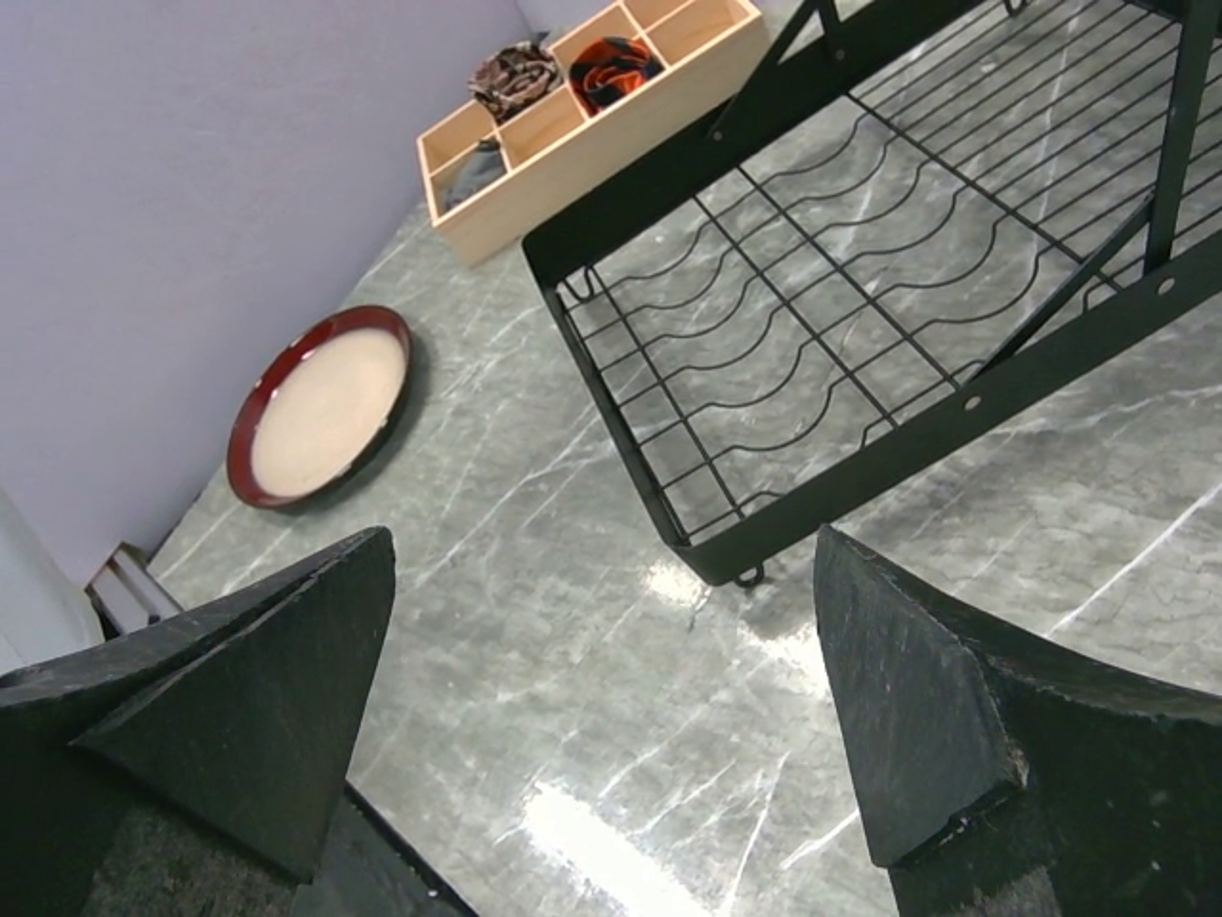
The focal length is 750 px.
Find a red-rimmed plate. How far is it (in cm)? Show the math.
Pixel: (329, 400)
Edge pixels: (237, 495), (406, 326)
Size in pixels = √((406 − 237)² + (495 − 326)²) = 239 px
Actual size ≈ 20.0 cm
Depth = focal length × actual size ÷ size in pixels = 750 × 20.0 ÷ 239 = 62.8 cm
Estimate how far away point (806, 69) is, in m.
0.497
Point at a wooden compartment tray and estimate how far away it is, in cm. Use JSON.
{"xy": [562, 151], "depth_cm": 60.6}
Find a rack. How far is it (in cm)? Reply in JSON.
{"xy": [892, 247], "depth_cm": 46.1}
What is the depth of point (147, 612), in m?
0.630
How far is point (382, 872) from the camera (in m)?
0.411
